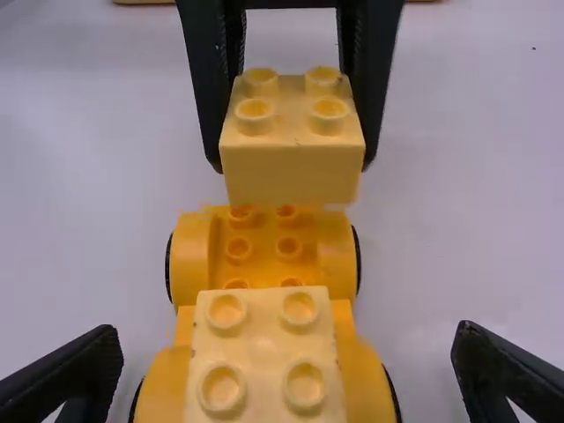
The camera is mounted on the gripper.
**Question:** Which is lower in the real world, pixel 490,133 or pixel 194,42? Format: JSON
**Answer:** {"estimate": "pixel 490,133"}

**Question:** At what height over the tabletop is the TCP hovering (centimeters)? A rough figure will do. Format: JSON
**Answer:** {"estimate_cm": 2}

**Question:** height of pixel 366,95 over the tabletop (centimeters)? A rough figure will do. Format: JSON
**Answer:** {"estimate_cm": 7}

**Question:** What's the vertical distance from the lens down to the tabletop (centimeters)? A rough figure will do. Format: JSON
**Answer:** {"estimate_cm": 11}

